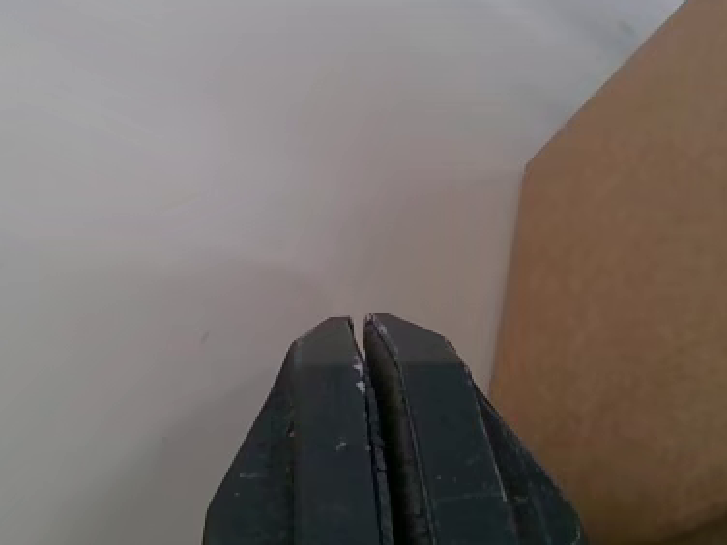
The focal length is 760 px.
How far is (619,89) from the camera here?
136 millimetres

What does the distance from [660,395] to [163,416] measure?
0.058 metres

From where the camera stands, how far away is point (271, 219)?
0.399 feet

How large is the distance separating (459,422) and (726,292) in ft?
0.110

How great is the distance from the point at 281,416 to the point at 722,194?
0.059 meters

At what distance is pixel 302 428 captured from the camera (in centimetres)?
6.8

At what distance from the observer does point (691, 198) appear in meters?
0.098

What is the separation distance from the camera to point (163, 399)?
3.77 inches

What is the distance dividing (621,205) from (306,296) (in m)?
0.048

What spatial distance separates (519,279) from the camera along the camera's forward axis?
5.14 inches

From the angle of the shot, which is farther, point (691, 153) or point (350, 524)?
point (691, 153)

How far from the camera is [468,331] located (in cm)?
12.8

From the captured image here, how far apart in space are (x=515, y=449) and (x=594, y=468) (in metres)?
0.020

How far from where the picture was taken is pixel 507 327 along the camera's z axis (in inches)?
4.95

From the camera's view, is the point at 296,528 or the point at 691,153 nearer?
the point at 296,528

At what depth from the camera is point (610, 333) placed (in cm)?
9.7

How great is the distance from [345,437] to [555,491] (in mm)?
19

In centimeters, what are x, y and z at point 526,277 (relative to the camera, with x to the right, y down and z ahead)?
(2.6, 0.1, 12.8)

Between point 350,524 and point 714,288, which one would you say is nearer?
point 350,524

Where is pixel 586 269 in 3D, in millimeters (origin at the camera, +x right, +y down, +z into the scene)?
(32, 0, 112)

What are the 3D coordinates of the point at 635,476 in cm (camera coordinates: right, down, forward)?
(2.7, 2.1, 7.9)
